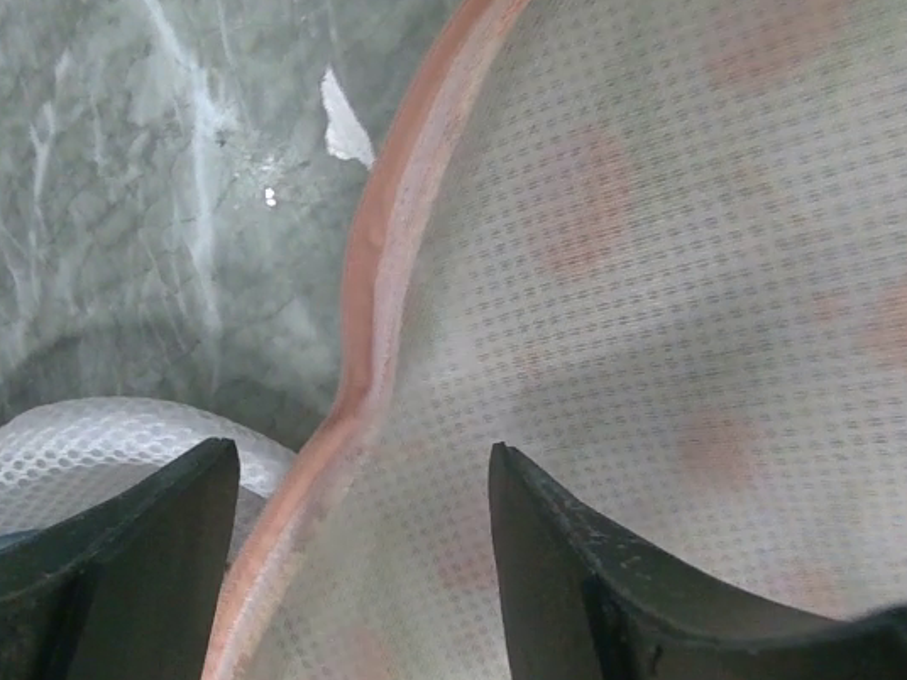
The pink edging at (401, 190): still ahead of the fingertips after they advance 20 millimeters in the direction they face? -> Yep
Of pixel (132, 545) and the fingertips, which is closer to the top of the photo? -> The fingertips
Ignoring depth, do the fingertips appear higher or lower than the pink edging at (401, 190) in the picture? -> Lower
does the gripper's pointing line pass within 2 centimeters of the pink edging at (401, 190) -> Nope
